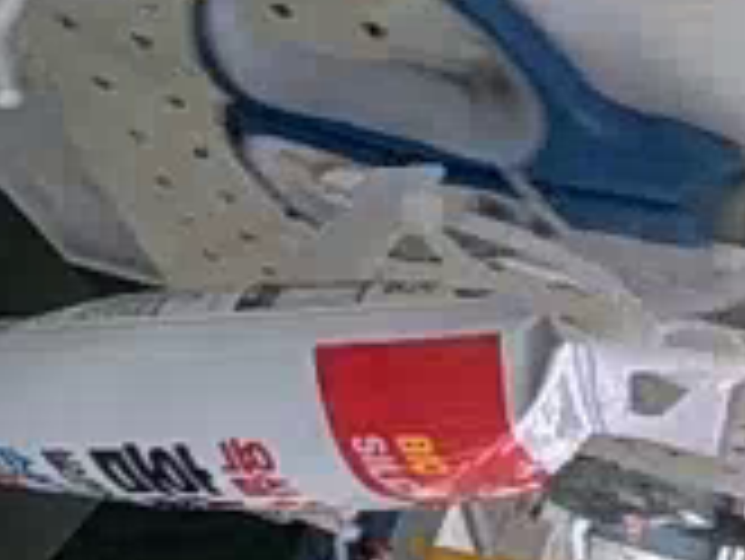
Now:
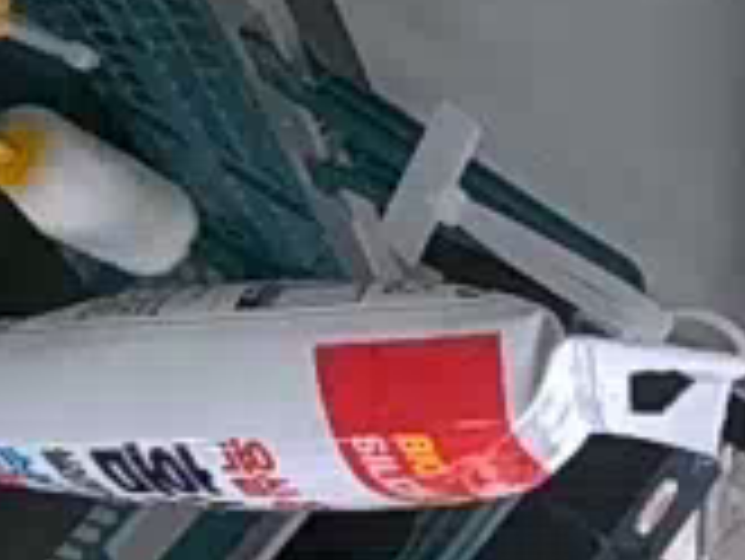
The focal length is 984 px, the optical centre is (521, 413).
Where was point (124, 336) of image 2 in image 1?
on the gripper
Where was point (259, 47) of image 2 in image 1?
out of view
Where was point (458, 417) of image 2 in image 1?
moved
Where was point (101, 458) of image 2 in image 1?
on the gripper
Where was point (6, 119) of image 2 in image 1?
out of view
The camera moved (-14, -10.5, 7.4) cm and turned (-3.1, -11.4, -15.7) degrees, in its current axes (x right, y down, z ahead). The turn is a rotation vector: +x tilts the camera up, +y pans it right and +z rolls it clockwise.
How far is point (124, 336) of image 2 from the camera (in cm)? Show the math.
Same point in image 1: it moves with the camera, so can't triangulate
Depth by eye ≈ 9.5 cm
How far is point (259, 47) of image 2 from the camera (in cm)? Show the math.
Same point in image 1: out of view, so can't triangulate
Depth by eye ≈ 25.3 cm
